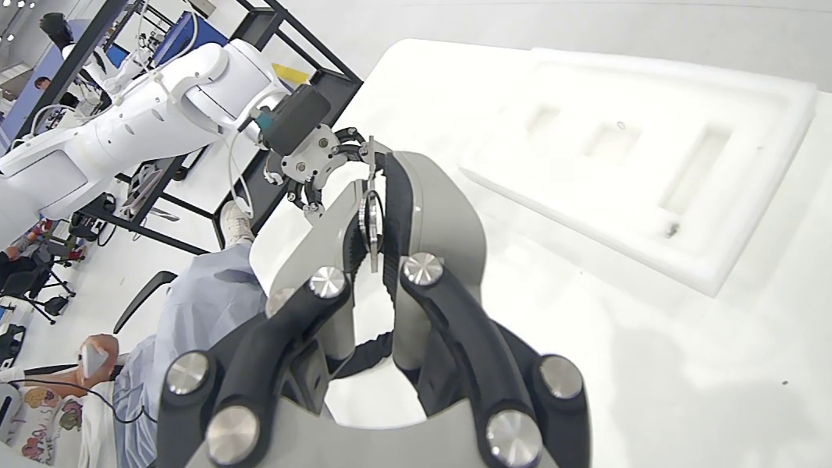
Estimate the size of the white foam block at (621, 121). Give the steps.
Actual size ≈ 29.7 cm
Edge pixels: (529, 77), (772, 195)
Size in the image = sqrt((772 - 529)^2 + (195 - 77)^2) = 270 px
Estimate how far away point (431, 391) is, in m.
0.083
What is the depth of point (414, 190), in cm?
10.1
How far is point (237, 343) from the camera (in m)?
0.080
